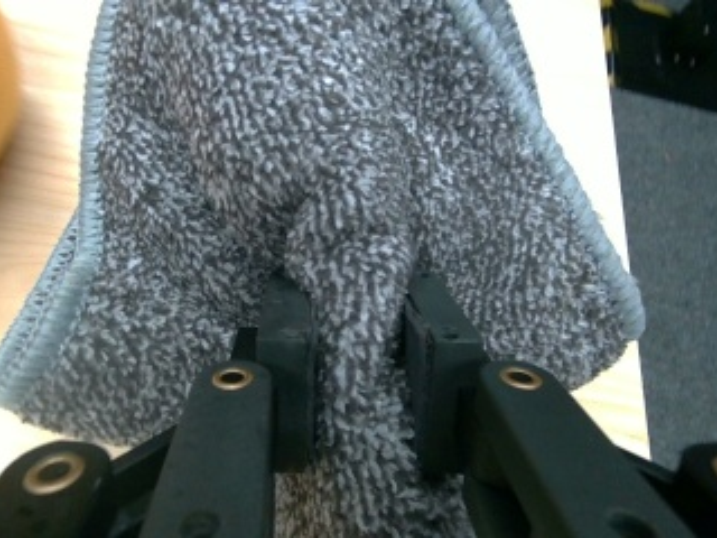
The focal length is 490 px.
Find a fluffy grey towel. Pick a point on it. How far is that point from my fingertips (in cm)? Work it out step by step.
Where the fingertips would meet: pixel (344, 306), depth ~ 11.2 cm
Fluffy grey towel: pixel (319, 140), depth ~ 9.4 cm
Forward = object depth - fingertip depth = 9.4 - 11.2 = -1.8 cm
Right of the fingertips ~ -0.6 cm
Down from the fingertips ~ -3.4 cm
Distance = sqrt(forward**2 + right**2 + down**2) = sqrt((-1.8)**2 + (-0.6)**2 + (-3.4)**2) = 3.9 cm
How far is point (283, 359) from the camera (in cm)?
7.6
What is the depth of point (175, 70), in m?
0.097
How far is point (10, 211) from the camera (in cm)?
17.0
